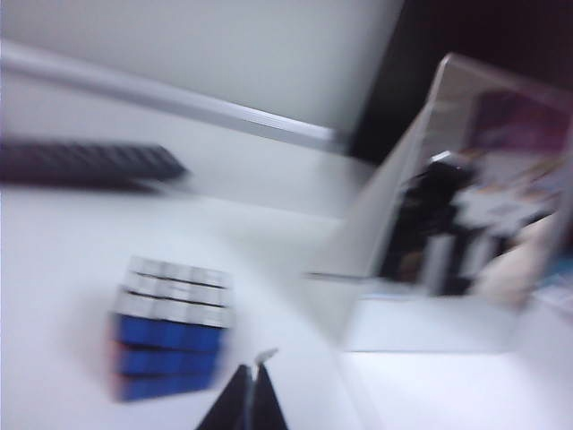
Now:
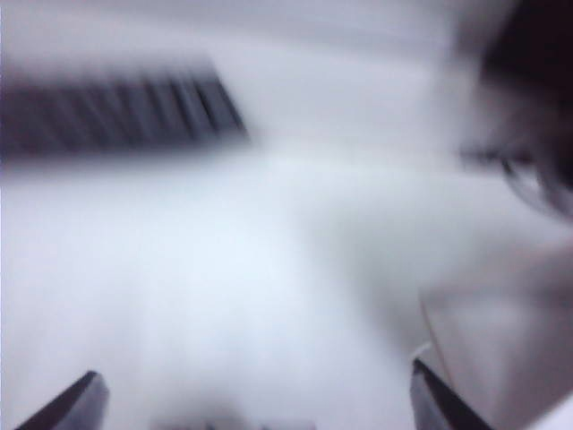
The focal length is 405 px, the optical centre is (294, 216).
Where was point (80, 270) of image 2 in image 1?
[78, 240]
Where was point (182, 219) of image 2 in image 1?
[146, 227]
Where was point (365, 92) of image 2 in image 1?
[277, 181]
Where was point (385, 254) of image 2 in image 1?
[286, 257]
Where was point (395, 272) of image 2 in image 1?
[292, 265]
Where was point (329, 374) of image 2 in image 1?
[243, 299]
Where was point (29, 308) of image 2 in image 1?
[46, 251]
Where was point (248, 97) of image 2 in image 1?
[193, 178]
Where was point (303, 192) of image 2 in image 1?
[231, 225]
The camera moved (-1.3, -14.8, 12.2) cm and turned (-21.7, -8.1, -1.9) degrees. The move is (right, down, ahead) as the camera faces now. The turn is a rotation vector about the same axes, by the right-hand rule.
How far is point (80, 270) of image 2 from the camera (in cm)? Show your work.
Same point in image 1: (78, 240)
Lens distortion: small
Without the rotation = (78, 240) rotated by (21.7, 8.1, 1.9) degrees = (140, 79)
Parallax in y = 79 − 270 = -191 px
Pixels from centre = 79 − 216 = -137 px
Depth = (focal length × move down − pixels from centre × move ahead) ÷ parallax = (405 × (-14.8) − (-137) × 12.2) ÷ (-191) = (-5994 − (-1671.4)) ÷ (-191) = -4322.6 ÷ (-191) = 22.6 cm
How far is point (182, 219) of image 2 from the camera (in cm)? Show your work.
Same point in image 1: (146, 227)
Lens distortion: small
Without the rotation = (146, 227) rotated by (21.7, 8.1, 1.9) degrees = (204, 66)
Parallax in y = 66 − 219 = -153 px
Pixels from centre = 66 − 216 = -150 px
Depth = (focal length × move down − pixels from centre × move ahead) ÷ parallax = (405 × (-14.8) − (-150) × 12.2) ÷ (-153) = (-5994 − (-1830)) ÷ (-153) = -4164 ÷ (-153) = 27.2 cm
